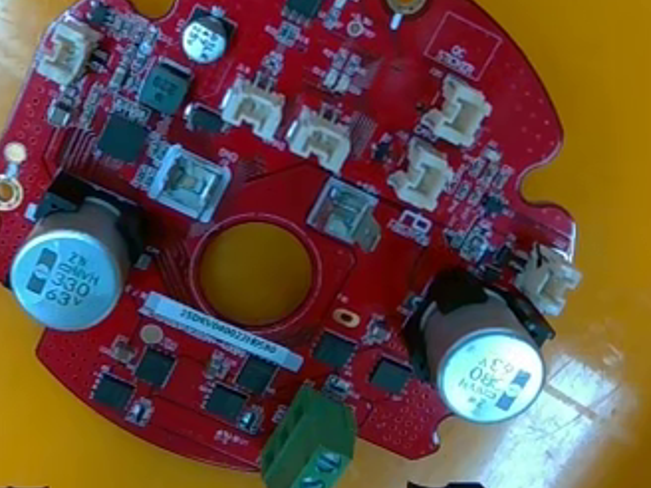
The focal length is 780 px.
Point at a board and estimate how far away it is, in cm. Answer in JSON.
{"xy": [264, 209], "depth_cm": 12.3}
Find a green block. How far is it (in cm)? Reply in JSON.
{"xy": [306, 469], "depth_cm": 12.0}
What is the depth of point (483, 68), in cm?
11.7
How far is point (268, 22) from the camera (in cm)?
11.6
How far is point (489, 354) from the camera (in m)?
0.11
